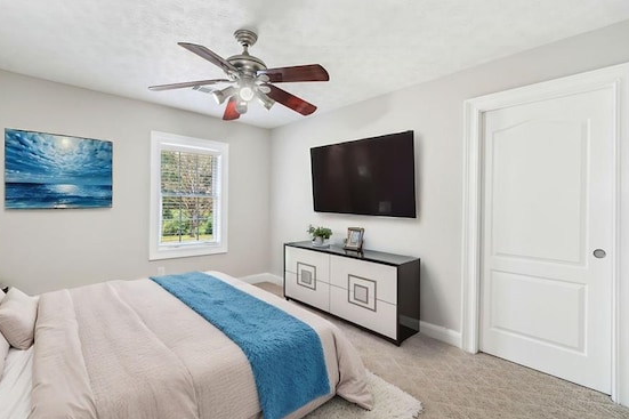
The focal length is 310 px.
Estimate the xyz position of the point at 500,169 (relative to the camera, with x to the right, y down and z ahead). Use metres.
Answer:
(1.62, -0.35, 2.78)

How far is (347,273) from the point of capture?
11.1 feet

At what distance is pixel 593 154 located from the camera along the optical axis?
2.33m

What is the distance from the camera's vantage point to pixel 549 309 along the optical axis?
2.56 metres

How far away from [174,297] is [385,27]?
2559 millimetres

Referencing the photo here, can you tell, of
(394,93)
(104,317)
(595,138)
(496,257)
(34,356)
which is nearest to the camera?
(34,356)

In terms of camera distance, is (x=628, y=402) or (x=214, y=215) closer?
(x=628, y=402)

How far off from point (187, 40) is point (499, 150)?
2.74 metres

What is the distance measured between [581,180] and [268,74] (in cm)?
241

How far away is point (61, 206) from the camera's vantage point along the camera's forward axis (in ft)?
10.5

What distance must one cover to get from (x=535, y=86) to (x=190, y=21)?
266cm

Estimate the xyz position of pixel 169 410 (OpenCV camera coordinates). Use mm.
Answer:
(-623, 857, 1341)

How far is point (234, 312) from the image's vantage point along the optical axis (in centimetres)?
211

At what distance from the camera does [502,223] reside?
9.13 ft

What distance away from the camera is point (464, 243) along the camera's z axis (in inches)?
115

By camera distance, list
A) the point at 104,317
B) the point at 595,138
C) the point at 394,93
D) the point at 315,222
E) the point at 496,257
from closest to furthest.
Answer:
the point at 104,317 < the point at 595,138 < the point at 496,257 < the point at 394,93 < the point at 315,222

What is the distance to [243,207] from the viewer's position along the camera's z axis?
487 centimetres

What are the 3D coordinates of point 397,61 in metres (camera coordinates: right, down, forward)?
(0.73, -1.31, 2.73)

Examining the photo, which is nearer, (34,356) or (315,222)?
(34,356)

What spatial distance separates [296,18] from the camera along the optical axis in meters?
2.06

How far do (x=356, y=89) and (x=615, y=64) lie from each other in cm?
204

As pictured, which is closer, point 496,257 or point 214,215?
point 496,257

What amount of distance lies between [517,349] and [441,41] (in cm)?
258
